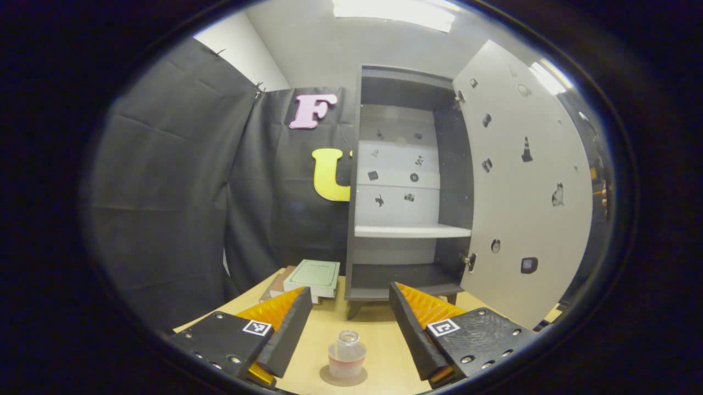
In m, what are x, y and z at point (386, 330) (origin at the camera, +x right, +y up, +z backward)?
(0.116, -0.472, -0.400)

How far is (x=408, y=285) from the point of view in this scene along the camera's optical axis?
1.625 feet

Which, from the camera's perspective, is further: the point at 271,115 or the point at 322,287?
the point at 271,115

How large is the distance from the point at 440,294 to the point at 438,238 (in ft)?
1.09

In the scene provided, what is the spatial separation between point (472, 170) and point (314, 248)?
853 mm

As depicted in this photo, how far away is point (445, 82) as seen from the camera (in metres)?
0.49

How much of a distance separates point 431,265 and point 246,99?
171.4cm

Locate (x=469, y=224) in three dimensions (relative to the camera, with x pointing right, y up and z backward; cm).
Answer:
(39.1, -9.3, -47.5)

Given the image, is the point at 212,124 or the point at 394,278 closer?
the point at 394,278

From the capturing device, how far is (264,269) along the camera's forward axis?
884 mm

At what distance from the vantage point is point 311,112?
1062mm

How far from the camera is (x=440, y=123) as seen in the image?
0.69 meters

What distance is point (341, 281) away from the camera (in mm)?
799

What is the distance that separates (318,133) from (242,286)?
1.23 m

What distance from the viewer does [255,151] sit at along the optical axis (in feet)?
3.13

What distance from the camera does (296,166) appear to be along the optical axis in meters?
0.97

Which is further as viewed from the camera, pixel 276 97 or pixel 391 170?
pixel 276 97
